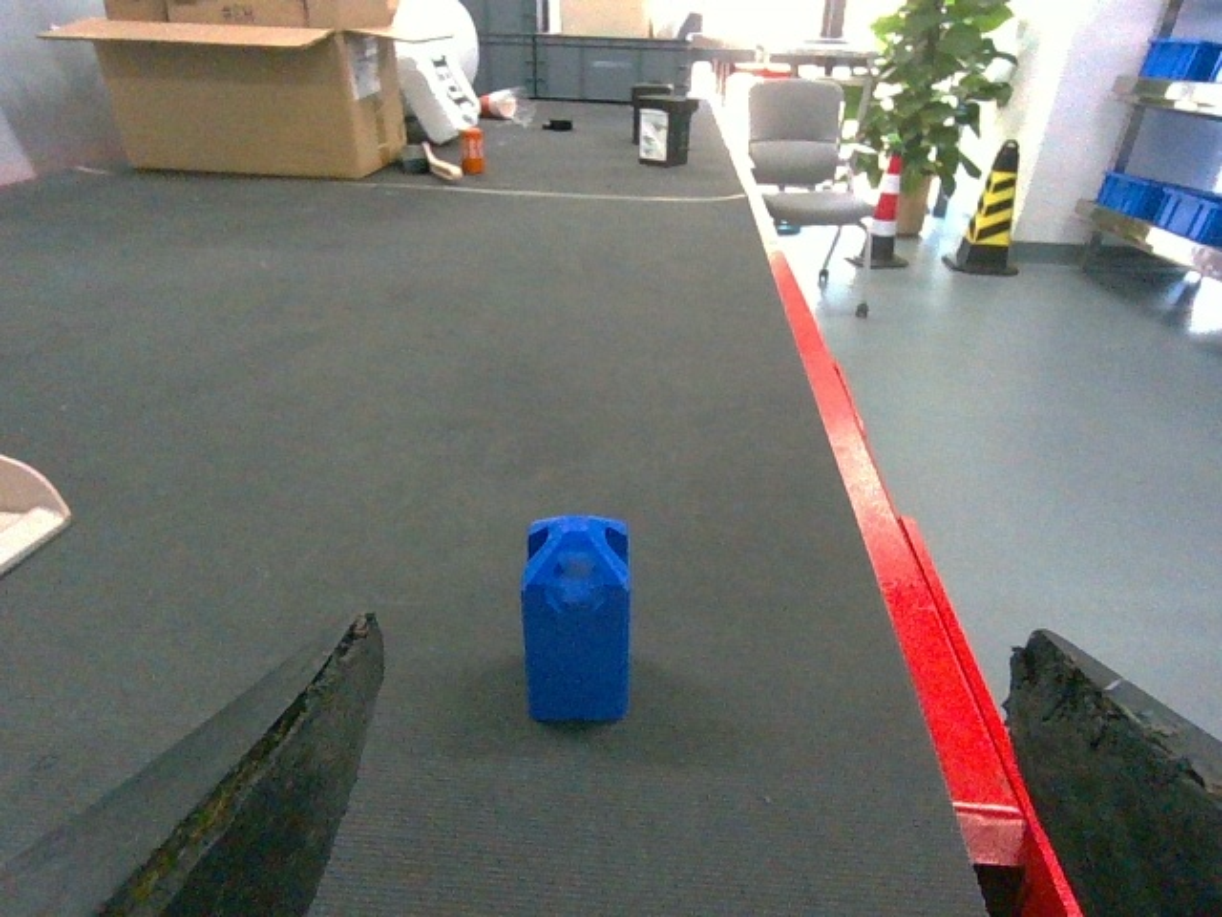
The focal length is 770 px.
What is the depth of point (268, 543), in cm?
46.8
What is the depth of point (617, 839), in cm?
30.1
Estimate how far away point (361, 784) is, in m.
0.320
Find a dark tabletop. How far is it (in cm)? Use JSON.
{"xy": [384, 383], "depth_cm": 67.6}
